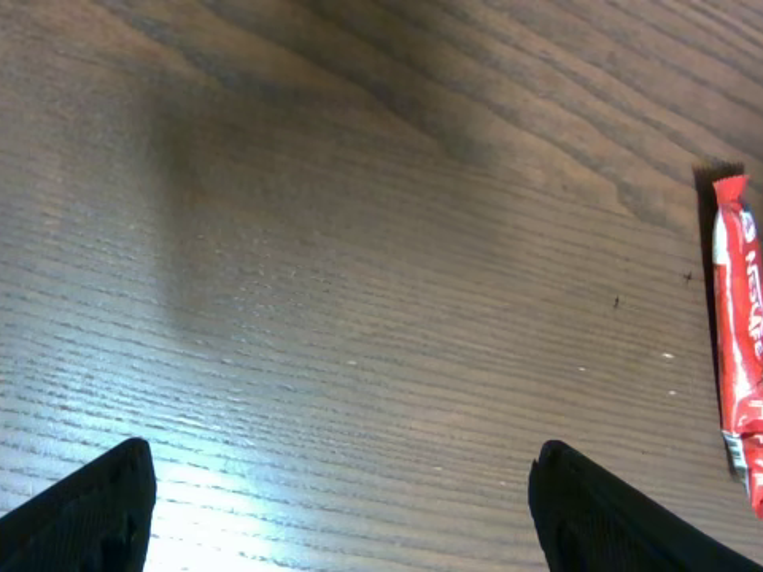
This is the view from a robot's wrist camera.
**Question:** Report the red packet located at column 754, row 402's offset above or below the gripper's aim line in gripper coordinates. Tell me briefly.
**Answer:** You'd move 80 millimetres down.

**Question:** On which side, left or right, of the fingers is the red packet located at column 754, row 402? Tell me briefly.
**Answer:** Confirmed: right.

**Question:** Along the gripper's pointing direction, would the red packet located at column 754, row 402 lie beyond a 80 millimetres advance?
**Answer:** Yes.

